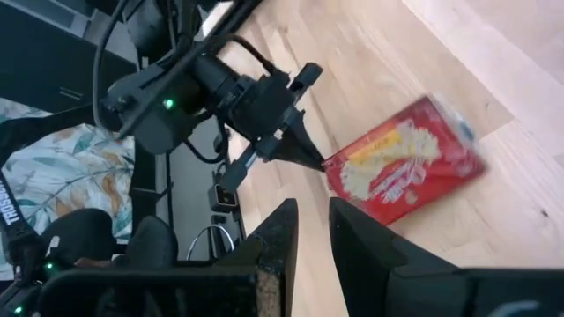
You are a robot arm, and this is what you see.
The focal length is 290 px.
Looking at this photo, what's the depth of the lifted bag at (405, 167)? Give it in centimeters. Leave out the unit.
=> 31.3
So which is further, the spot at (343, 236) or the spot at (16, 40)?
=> spot at (16, 40)
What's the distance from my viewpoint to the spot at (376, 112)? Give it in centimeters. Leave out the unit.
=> 40.0
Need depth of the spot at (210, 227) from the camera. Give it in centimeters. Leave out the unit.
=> 186.6
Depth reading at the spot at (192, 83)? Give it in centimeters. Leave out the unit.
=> 29.3
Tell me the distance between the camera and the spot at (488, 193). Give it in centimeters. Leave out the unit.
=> 29.1
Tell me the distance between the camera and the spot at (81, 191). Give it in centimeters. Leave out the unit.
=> 199.1
